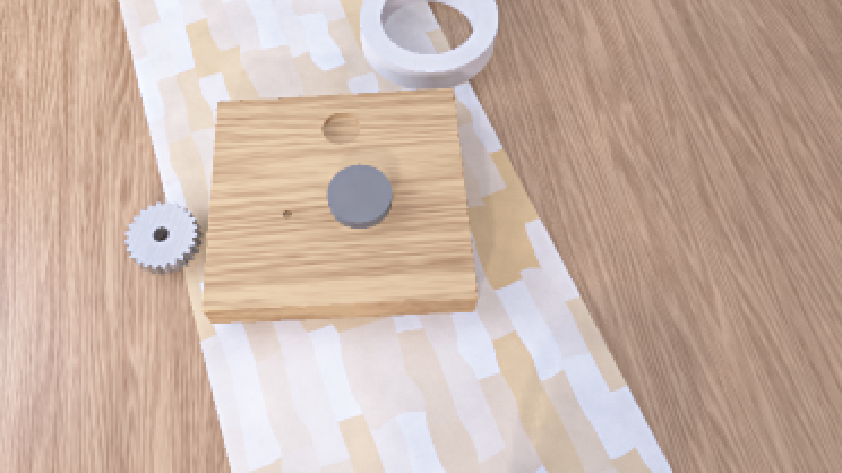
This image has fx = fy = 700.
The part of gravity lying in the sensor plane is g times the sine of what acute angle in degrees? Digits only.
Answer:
24
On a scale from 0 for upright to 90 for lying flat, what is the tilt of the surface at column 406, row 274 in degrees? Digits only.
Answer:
90
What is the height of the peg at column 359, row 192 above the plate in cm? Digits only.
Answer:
1.0
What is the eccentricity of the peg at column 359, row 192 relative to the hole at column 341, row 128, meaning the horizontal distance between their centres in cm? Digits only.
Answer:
5.9
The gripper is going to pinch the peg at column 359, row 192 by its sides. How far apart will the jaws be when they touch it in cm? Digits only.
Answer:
4.3
